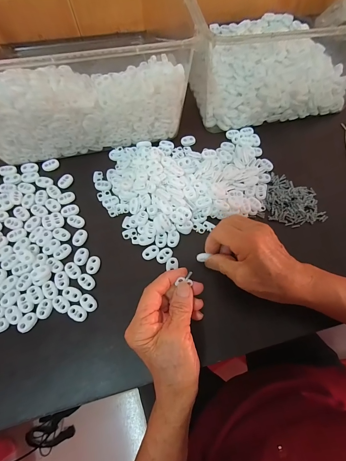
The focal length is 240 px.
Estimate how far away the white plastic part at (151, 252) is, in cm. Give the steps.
Endpoints: (142, 256), (158, 248)
Real span ~ 2.4 cm
Span in pixels = sqrt((158 - 142)**2 + (256 - 248)**2) = 18 px
Distance from the camera = focal length * real span / span in pixels = 240 * 2.4 / 18 = 32.0 cm
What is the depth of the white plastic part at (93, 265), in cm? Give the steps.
Endpoints: (92, 256), (92, 274)
Real span ~ 2.3 cm
Span in pixels = 274 - 256 = 18 px
Distance from the camera = focal length * real span / span in pixels = 240 * 2.3 / 18 = 30.7 cm
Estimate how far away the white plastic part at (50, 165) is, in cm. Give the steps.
Endpoints: (41, 167), (59, 163)
Real span ~ 2.6 cm
Span in pixels = sqrt((59 - 41)**2 + (167 - 163)**2) = 18 px
Distance from the camera = focal length * real span / span in pixels = 240 * 2.6 / 18 = 34.7 cm
